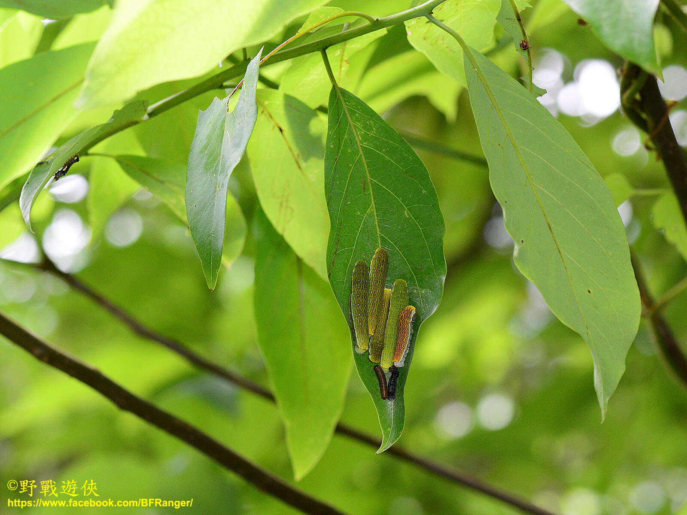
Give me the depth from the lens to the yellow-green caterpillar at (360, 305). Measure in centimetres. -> About 27.9 cm.
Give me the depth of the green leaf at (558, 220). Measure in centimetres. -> About 26.3 cm.
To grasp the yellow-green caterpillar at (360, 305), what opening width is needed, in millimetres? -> About 6 mm.
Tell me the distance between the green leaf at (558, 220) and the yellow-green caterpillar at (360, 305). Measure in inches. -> About 2.8 in.
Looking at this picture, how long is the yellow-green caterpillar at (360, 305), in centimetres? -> About 3.1 cm.
